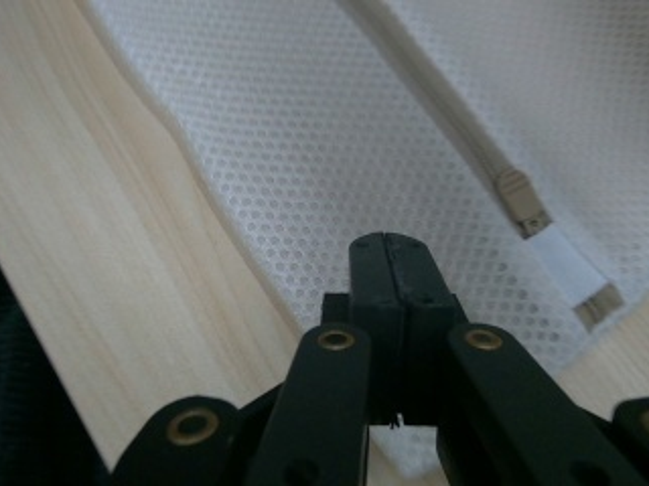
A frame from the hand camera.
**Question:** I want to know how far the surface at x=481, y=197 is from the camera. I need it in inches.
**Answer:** About 5.7 inches

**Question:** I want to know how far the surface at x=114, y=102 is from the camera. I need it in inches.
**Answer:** About 6.1 inches

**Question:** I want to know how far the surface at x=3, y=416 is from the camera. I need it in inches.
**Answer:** About 5.6 inches

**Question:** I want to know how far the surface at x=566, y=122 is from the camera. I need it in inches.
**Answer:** About 5.9 inches

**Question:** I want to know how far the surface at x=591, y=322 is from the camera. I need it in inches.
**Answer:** About 5.3 inches

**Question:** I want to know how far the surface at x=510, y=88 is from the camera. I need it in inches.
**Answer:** About 6.0 inches

